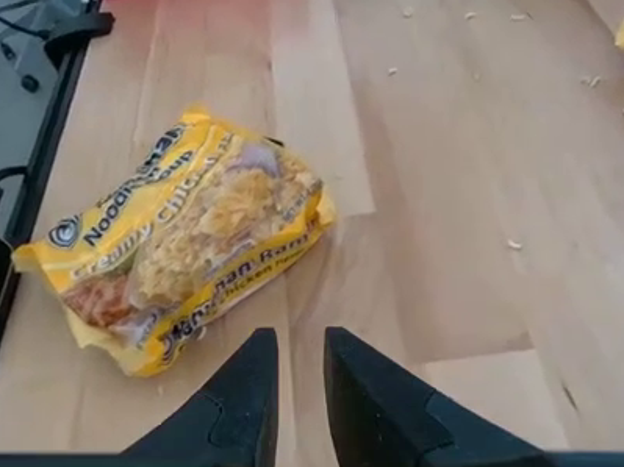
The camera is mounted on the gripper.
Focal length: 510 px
1. Would you say the yellow packet @ column 175, row 241 is less than 200 mm from the gripper's fingertips? (yes/no)
Yes
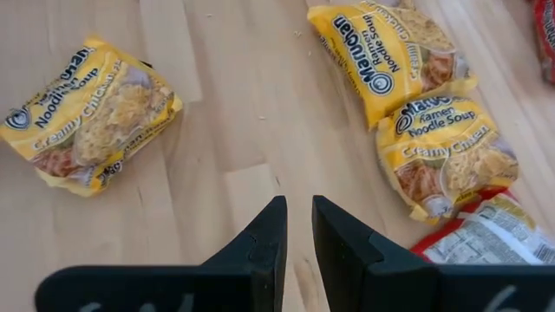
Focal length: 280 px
2. Would you say the yellow packet is less than 80 mm from the gripper's fingertips? (yes/no)
No
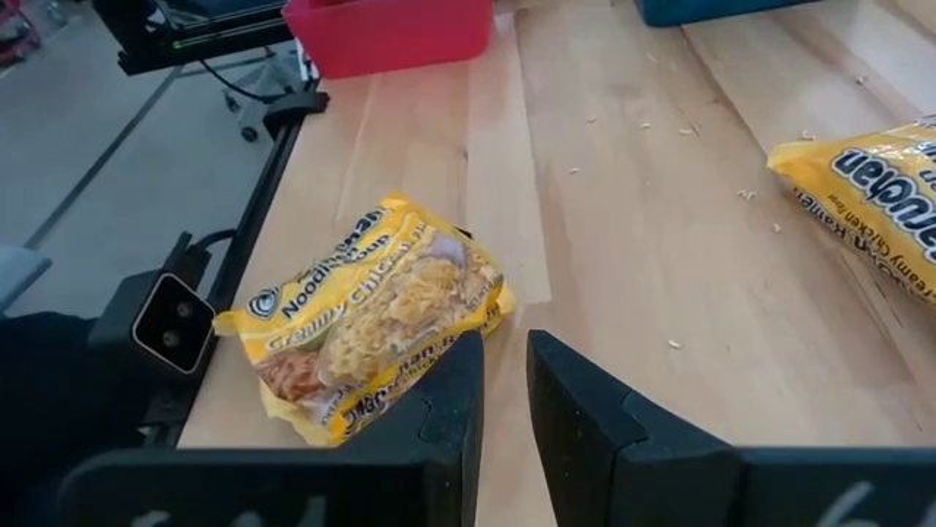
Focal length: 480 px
3. Would you say the red tray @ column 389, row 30 is less than 530 mm from the gripper's fingertips? (yes/no)
Yes
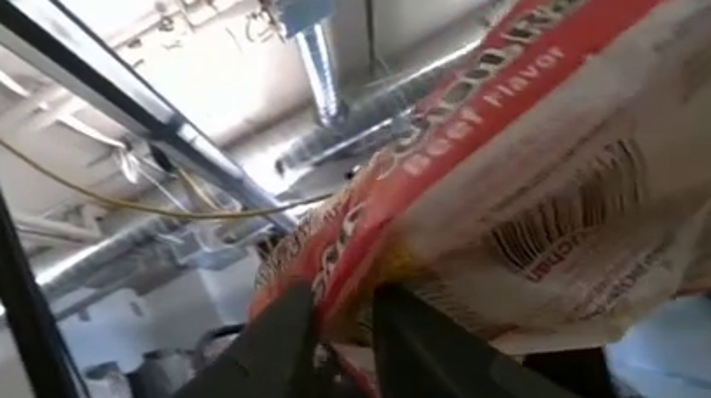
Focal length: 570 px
4. Would you say the packet @ column 579, row 185 is less than 30 mm from the gripper's fingertips? (yes/no)
No
